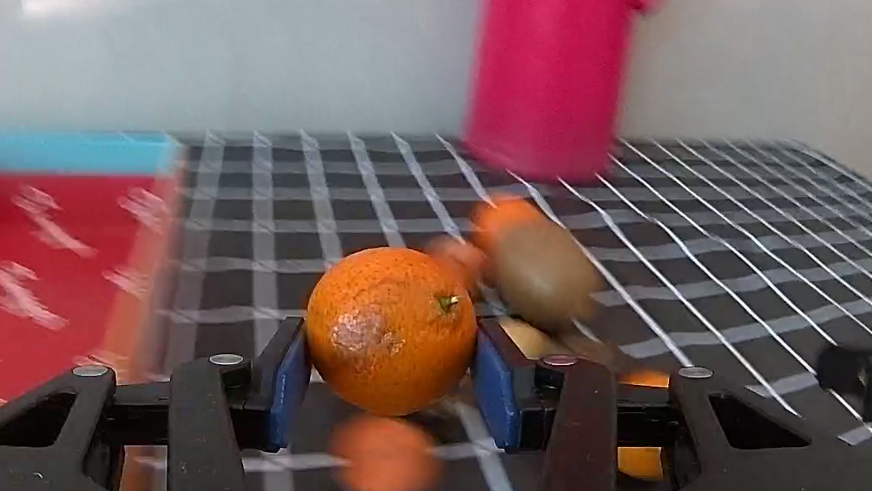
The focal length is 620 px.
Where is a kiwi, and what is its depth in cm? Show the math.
Location: (547, 279)
Edge pixels: (514, 226), (572, 322)
Size in pixels = √((572 − 514)² + (322 − 226)²) = 112 px
True size ≈ 5.5 cm
Distance from the camera = focal length × true size ÷ size in pixels = 620 × 5.5 ÷ 112 = 30.4 cm
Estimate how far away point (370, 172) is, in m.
0.462
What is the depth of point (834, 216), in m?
0.457
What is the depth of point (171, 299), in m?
0.281
